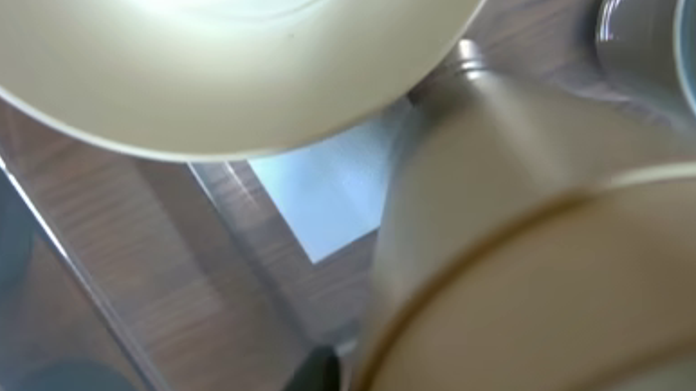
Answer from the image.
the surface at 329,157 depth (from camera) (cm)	24.3
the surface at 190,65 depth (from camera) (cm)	18.6
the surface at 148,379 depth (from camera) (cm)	28.1
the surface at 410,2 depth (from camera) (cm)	17.0
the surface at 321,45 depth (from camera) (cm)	18.9
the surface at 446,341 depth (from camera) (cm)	7.5
